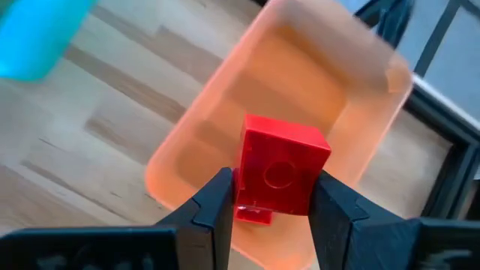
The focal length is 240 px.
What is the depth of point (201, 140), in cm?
22.2
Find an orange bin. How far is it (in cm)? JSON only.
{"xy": [329, 97], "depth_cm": 24.7}
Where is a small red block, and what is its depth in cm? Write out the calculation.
Pixel: (281, 169)
Edges: (239, 166), (315, 181)
Size in pixels = √((315 − 239)² + (181 − 166)²) = 77 px
Actual size ≈ 2.8 cm
Depth = focal length × actual size / size in pixels = 240 × 2.8 / 77 = 8.7 cm
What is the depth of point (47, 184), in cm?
19.6
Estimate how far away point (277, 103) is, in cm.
23.7
